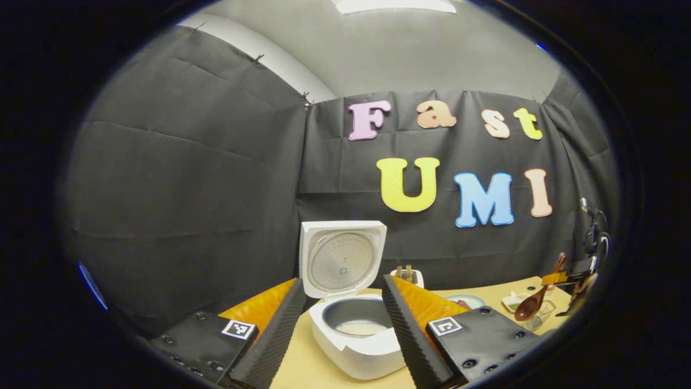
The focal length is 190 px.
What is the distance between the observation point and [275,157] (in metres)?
1.058

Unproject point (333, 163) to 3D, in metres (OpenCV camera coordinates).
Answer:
(-0.075, -0.232, 1.186)

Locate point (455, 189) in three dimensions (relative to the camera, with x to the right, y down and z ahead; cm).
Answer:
(59.8, -3.6, 87.7)

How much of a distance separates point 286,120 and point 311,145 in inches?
11.07

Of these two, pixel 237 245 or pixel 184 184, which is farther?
pixel 237 245

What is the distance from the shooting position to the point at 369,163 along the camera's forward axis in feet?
3.591

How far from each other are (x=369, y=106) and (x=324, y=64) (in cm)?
196.3

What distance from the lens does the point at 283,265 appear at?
1018 millimetres

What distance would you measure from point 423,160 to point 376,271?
0.731m

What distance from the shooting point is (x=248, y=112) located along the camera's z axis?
2.763 ft

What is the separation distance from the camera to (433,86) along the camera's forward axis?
217.3 cm

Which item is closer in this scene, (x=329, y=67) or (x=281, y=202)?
(x=281, y=202)

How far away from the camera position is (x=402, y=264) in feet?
2.975

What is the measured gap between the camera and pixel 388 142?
108.1 cm

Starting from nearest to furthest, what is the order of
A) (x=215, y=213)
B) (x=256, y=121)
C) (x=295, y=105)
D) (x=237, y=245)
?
(x=215, y=213) < (x=237, y=245) < (x=256, y=121) < (x=295, y=105)

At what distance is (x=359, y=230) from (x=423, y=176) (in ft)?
2.082

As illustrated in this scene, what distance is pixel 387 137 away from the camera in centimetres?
109.3

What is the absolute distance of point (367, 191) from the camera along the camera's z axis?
106.1 centimetres

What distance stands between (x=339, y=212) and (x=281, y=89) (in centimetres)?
109.2

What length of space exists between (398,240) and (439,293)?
0.409 metres

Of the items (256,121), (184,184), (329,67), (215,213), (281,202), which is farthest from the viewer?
(329,67)

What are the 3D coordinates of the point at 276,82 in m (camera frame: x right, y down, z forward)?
(-0.488, -0.926, 1.040)

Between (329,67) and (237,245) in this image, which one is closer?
(237,245)
